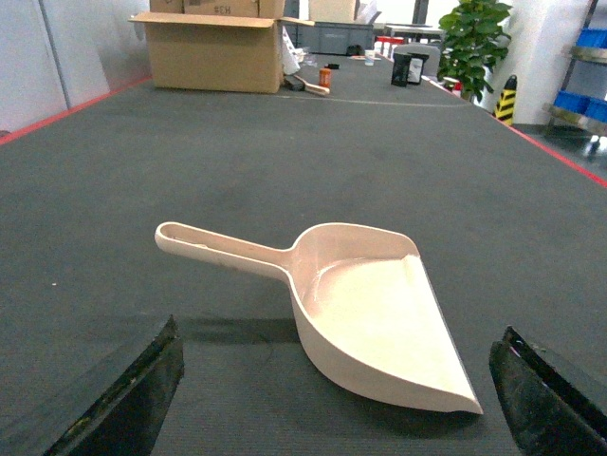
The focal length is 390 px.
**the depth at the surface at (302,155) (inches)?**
Its depth is about 33.5 inches.

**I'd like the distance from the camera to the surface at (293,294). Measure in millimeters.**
It's about 320 millimeters away.

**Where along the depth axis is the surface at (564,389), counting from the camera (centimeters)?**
About 7.6 centimeters.

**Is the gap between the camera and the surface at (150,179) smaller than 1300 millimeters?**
Yep.

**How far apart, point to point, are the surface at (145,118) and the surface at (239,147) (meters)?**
0.362 meters or so.

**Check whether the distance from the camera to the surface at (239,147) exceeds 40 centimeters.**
Yep.

